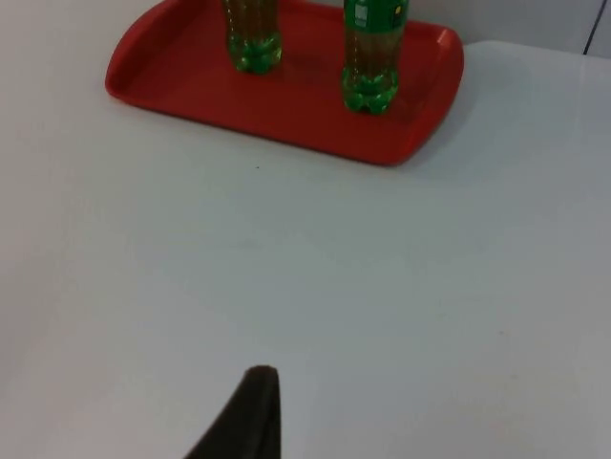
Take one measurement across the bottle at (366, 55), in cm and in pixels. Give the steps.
Real span: about 5.3 cm
Edge pixels: (345, 55), (398, 57)
Span in pixels = sqrt((398 - 345)^2 + (57 - 55)^2) = 53 px
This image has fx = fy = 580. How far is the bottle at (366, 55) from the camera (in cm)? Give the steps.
Distance = focal length * real span / span in pixels = 580 * 5.3 / 53 = 58.0 cm
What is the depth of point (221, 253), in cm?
50.9
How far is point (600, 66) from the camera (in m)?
0.683
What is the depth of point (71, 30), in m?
0.759
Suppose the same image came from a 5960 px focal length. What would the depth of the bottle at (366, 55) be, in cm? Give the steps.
Distance = focal length * real span / span in pixels = 5960 * 5.3 / 53 = 596.0 cm
